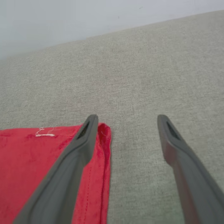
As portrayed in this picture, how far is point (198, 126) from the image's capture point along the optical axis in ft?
0.488

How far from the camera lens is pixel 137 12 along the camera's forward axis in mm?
438

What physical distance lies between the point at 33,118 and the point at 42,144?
0.050m

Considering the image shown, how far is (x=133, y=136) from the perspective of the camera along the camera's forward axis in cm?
15.9

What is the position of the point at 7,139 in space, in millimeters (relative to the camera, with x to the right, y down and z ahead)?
(-128, 33, 196)

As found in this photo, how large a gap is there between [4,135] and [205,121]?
0.785ft

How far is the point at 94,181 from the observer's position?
142mm

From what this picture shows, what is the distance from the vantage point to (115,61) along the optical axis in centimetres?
24.6

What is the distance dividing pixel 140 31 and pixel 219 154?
0.864 ft

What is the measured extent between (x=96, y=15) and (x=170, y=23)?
9.91 inches

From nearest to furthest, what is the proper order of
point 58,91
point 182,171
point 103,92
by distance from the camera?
point 182,171 < point 103,92 < point 58,91

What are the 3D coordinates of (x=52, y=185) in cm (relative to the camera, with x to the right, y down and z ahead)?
(-2.4, 3.0, 6.3)

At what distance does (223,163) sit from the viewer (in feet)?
0.411

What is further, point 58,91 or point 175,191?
point 58,91

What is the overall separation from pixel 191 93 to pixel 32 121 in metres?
0.204

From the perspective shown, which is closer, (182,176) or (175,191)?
(182,176)

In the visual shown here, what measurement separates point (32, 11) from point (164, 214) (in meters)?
0.567

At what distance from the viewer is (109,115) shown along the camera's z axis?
7.14 inches

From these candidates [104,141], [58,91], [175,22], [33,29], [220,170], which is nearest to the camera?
[220,170]

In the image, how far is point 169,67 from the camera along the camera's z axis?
208mm

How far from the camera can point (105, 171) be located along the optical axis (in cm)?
14.6

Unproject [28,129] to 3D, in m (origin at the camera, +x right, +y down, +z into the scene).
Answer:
(-0.102, 0.022, 0.196)

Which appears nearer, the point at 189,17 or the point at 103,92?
the point at 103,92
